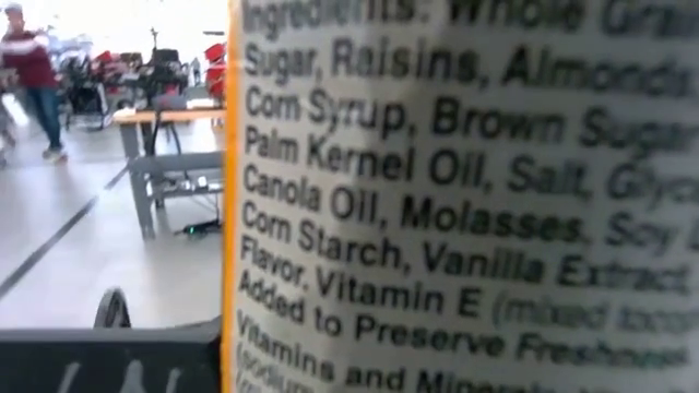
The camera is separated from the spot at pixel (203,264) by one hundred ninety-six centimetres.
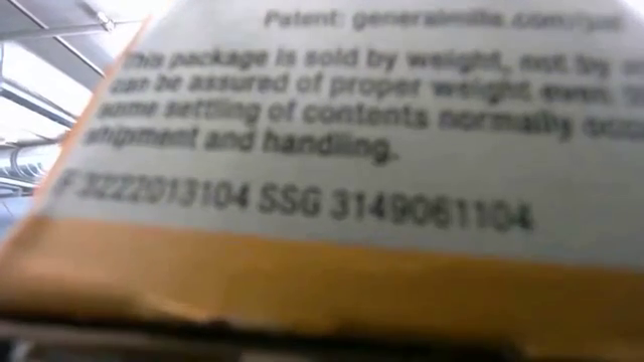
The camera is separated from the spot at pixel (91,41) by two hundred forty-eight centimetres.
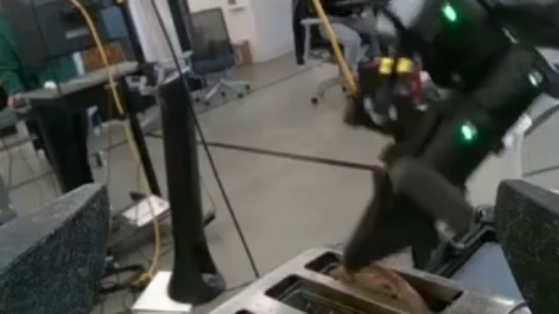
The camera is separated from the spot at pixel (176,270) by two hundred thirty-eight centimetres.
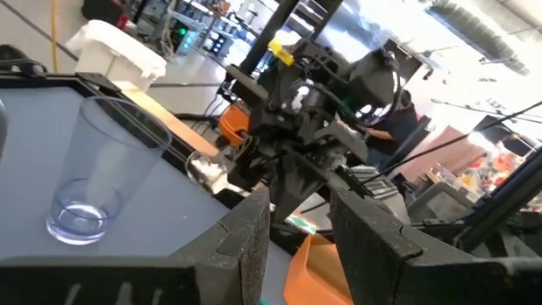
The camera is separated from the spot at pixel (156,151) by twenty-seven centimetres.
